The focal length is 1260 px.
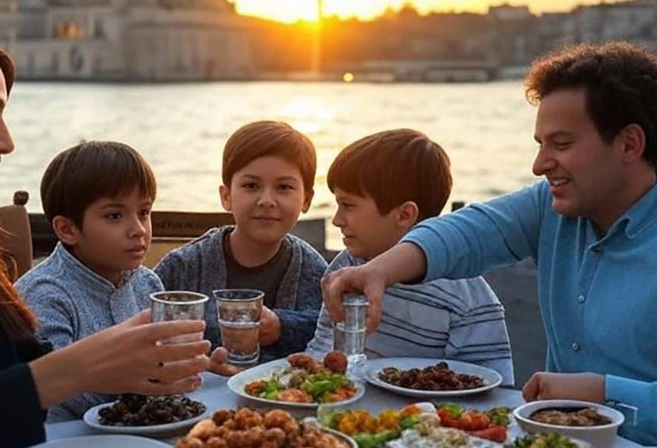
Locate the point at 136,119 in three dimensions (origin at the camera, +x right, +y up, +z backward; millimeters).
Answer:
(-7792, 4249, -50891)

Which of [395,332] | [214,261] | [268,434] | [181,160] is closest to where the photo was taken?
[268,434]

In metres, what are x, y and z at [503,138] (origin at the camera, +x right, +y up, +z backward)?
(5.69, 2.78, -41.15)

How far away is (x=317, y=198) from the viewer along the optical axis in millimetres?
23214

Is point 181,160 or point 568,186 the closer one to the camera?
point 568,186

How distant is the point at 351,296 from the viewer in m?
1.90

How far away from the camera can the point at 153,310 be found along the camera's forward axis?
1.63m

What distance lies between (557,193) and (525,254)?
28cm

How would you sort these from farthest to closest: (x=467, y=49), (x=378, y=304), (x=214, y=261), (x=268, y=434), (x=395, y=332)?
1. (x=467, y=49)
2. (x=214, y=261)
3. (x=395, y=332)
4. (x=378, y=304)
5. (x=268, y=434)

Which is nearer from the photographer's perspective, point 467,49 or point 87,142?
point 87,142

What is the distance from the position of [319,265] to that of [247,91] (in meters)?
72.1

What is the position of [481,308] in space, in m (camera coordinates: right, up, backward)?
(0.27, -0.15, -2.26)

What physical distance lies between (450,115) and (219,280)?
4731cm

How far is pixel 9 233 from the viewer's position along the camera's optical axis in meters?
3.00

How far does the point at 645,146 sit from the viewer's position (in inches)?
79.1

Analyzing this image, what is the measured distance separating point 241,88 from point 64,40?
11.9 metres

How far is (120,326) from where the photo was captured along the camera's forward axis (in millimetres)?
1514

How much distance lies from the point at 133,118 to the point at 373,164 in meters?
50.0

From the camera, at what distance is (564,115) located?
79.4 inches

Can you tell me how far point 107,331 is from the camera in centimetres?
147

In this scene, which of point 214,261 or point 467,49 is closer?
point 214,261

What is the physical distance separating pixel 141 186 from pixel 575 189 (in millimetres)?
800

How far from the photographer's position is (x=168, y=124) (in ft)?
157
